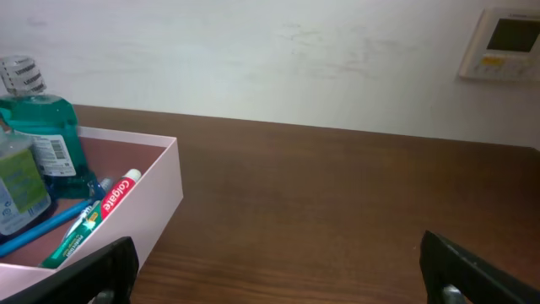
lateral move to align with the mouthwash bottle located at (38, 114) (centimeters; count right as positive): -24.9
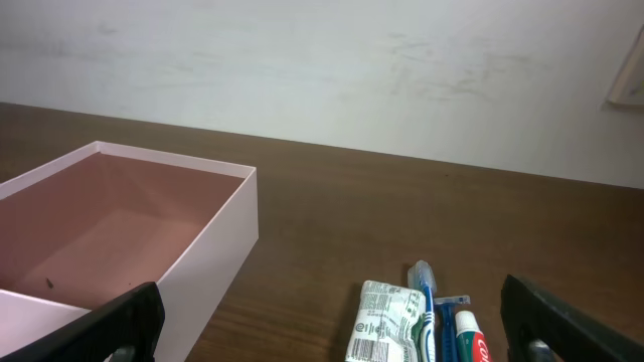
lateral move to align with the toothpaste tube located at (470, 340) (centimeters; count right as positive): +11.9
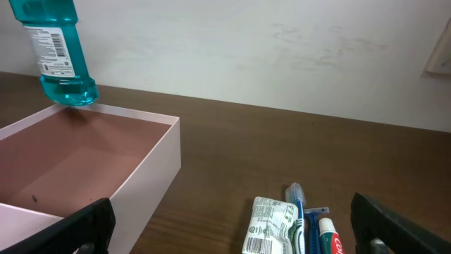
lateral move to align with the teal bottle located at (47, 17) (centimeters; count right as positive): -19.3
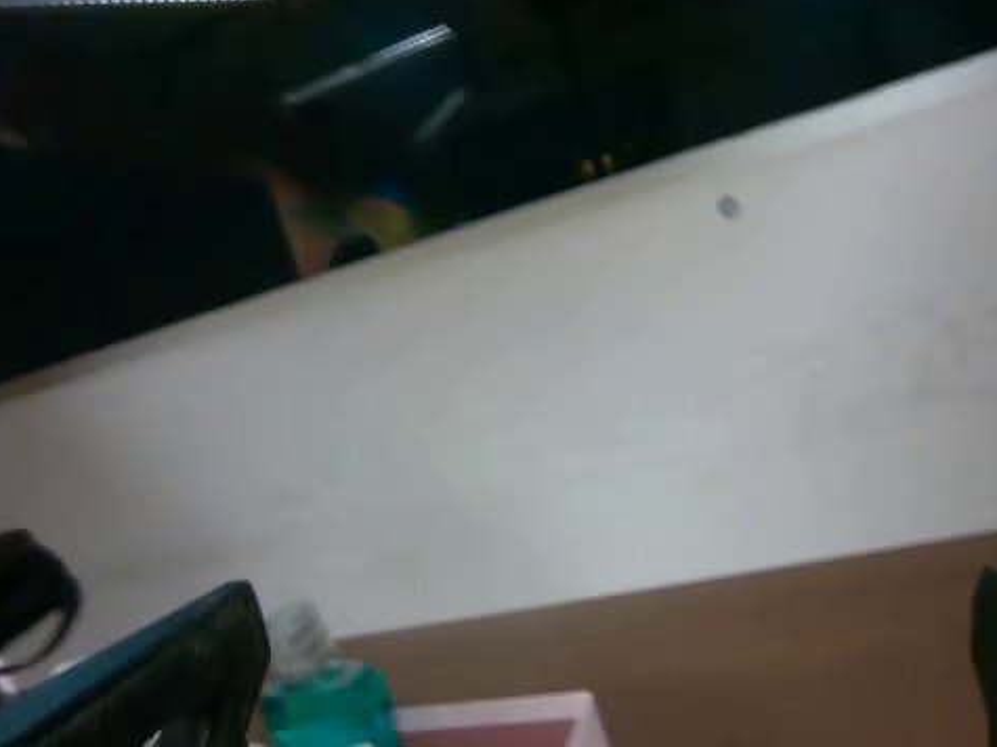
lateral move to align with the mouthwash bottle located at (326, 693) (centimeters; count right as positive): -14.7
